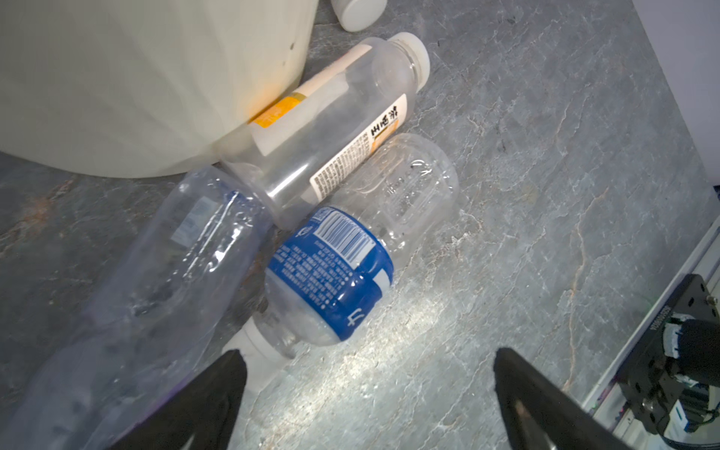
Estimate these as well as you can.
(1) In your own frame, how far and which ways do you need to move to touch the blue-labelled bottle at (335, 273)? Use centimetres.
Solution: left 1.3, up 1.1, forward 3.9
